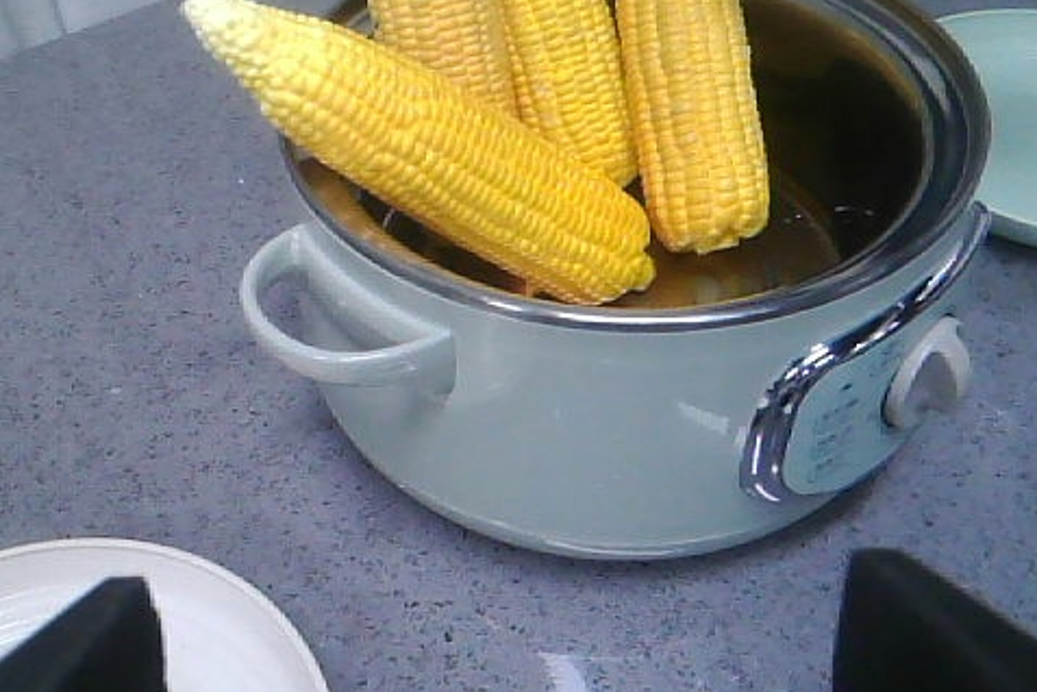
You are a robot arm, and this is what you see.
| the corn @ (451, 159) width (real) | 44mm |
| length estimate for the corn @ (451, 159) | 185mm |
